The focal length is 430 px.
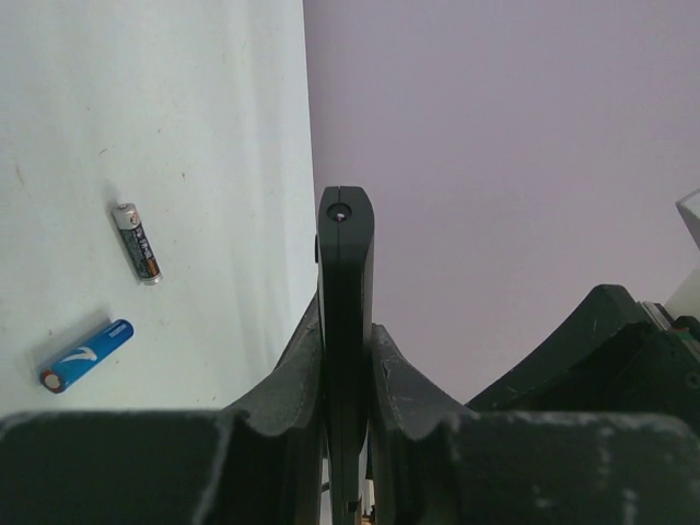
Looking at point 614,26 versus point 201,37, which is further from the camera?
point 614,26

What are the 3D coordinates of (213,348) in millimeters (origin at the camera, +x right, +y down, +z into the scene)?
(-100, 59, 304)

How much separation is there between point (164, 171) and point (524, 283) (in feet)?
2.041

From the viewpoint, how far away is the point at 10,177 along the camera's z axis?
5.69 inches

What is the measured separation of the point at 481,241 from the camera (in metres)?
0.700

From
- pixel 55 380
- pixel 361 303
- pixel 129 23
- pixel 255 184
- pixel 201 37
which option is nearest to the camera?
pixel 361 303

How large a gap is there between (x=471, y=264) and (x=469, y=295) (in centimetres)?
5.8

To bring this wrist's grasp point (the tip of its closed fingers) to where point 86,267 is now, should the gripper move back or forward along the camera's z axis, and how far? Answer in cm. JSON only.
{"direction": "forward", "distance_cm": 3.0}

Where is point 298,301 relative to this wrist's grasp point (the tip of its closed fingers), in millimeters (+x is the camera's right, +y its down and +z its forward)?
(-69, 27, 395)

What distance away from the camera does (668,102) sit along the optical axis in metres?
0.598

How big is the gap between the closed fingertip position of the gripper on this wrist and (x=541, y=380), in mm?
84

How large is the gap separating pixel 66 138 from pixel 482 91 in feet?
1.931

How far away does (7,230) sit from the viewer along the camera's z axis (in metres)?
0.144

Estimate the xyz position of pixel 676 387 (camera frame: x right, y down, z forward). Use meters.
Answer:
(0.106, 0.040, 0.139)

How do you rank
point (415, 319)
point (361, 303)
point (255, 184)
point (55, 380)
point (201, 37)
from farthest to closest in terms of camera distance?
1. point (415, 319)
2. point (255, 184)
3. point (201, 37)
4. point (55, 380)
5. point (361, 303)

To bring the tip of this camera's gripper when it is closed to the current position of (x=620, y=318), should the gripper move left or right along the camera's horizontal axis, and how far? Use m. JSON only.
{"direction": "right", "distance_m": 0.096}

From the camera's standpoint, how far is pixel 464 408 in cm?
7.9

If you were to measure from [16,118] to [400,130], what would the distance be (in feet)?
1.864

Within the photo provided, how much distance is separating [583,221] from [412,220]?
0.267 m

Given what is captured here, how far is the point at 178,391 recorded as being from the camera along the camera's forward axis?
0.256m

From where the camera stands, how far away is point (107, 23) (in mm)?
192

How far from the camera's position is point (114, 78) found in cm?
19.6

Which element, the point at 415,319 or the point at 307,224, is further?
the point at 415,319

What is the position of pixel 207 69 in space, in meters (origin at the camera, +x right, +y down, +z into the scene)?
(-0.100, -0.134, 0.289)

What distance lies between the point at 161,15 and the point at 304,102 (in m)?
0.347

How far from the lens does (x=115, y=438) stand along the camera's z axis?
0.033 metres

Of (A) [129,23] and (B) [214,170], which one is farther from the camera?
(B) [214,170]
